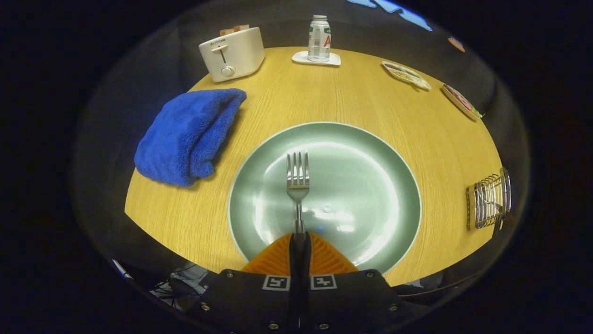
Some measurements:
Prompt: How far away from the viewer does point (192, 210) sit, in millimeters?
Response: ~151 mm.

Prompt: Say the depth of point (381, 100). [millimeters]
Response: ~226 mm.

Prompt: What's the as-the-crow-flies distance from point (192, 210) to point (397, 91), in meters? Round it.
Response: ~0.46 m.

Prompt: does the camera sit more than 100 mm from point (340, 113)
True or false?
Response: True.

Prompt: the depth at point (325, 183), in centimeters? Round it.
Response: ~16 cm.

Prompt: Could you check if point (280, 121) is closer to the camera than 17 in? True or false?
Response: True.

